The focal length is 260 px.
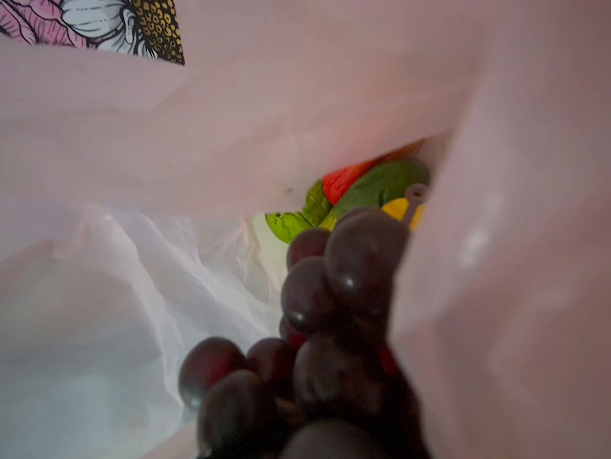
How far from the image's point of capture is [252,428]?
0.065 metres

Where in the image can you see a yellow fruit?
(395, 208)

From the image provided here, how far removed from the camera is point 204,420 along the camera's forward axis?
6.5 centimetres

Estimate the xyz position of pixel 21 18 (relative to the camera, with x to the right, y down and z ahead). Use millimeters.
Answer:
(-298, -207, 279)

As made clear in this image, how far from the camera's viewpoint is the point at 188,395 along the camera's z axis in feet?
0.256

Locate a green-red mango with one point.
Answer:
[382,185]

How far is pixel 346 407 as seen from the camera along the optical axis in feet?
0.208

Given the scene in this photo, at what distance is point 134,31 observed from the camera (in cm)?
32.8

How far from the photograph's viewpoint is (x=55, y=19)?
29.0 centimetres

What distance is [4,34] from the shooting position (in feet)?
0.915

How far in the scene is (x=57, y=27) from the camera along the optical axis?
0.294 m
